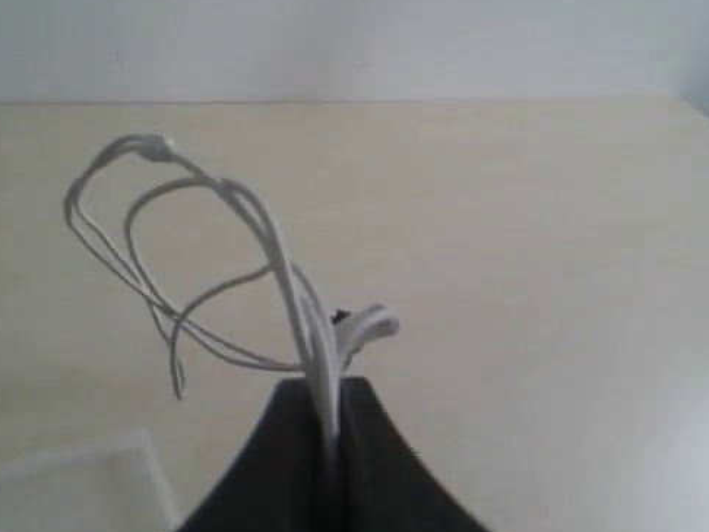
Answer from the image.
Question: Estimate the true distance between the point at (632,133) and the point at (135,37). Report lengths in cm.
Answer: about 60.6 centimetres

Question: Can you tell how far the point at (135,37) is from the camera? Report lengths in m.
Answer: about 0.581 metres

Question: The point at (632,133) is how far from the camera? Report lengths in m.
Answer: about 0.895 metres

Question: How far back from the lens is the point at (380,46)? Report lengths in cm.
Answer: about 71.6 centimetres

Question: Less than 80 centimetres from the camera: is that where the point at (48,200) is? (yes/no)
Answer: yes

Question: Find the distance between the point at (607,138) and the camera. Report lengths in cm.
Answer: about 86.8 centimetres

